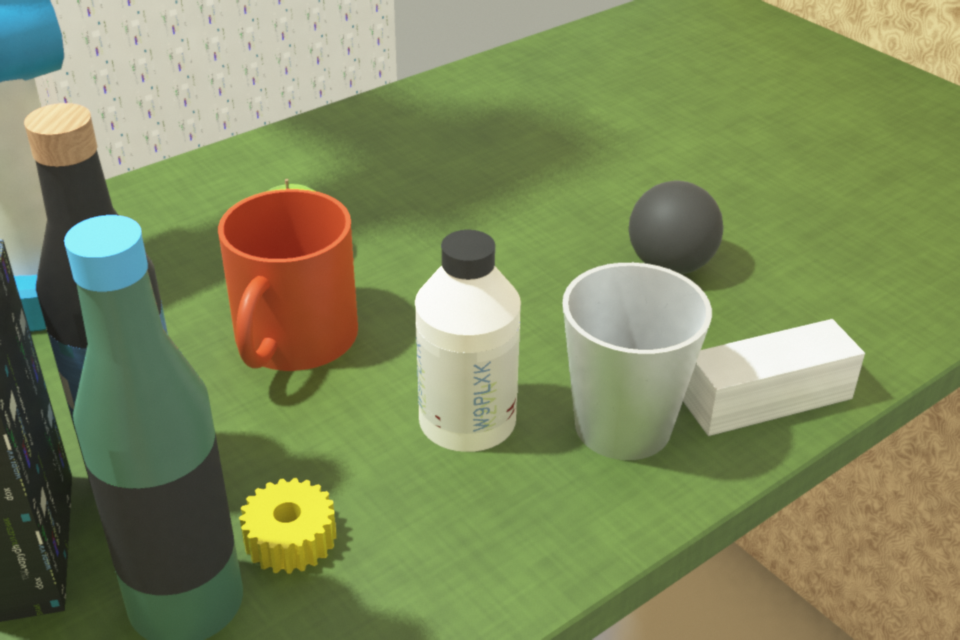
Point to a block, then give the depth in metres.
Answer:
[773,376], 0.711 metres

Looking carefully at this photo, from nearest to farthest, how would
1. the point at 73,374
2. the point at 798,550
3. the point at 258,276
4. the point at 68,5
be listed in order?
the point at 73,374 < the point at 258,276 < the point at 798,550 < the point at 68,5

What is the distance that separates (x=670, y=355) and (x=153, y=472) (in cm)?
28.0

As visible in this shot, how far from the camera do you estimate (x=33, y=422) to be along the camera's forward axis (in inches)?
23.65

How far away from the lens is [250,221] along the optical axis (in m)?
0.78

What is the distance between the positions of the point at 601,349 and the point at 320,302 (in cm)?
19.4

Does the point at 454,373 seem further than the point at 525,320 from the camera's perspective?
No

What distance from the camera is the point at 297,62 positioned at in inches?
81.33

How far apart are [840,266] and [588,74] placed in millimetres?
344

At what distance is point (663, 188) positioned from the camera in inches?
32.49

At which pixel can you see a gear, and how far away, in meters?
[288,525], 0.637 meters

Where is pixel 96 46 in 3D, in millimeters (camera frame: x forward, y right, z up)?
(1817, -589, 420)

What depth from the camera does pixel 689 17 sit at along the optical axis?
1.20 metres

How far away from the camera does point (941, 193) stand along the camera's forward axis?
944 millimetres

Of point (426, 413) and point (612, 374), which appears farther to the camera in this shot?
point (426, 413)

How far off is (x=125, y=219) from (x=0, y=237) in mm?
325

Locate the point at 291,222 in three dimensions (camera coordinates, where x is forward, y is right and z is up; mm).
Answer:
(791, -126, 65)

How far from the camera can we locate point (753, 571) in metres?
1.60

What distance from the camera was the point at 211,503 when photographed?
560 millimetres
